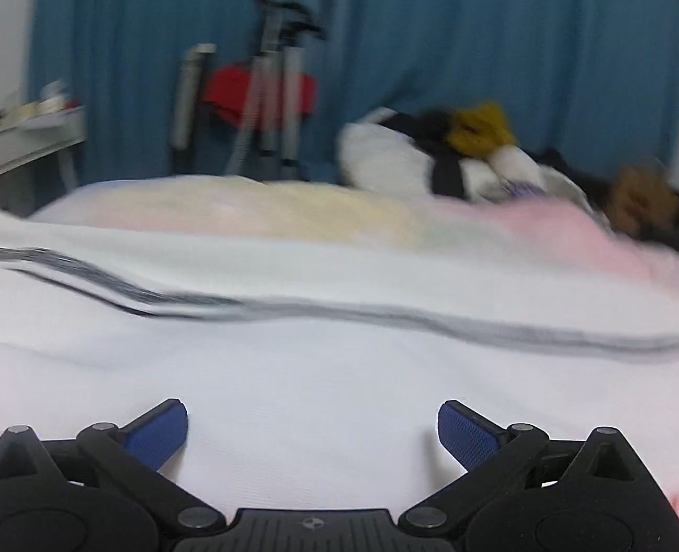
<question>From the viewpoint of this shot, is the surface at 105,5 under 0.9 m away?</question>
<answer>No.</answer>
<question>which one closer to camera, the surface at 168,185 or the surface at 337,3? Reply in plain English.</question>
<answer>It's the surface at 168,185.</answer>
<question>Would you say the surface at 88,134 is behind the surface at 103,208, depth-wise, from the camera's view?</question>
<answer>Yes.</answer>
<question>Estimate the distance that separates the surface at 105,5 and the surface at 88,134. Reply in plain English.</question>
<answer>That's roughly 0.62 m.</answer>
<question>Any idea how far the surface at 168,185 is from the surface at 552,113? Reply in plain English.</question>
<answer>Close to 1.57 m.</answer>
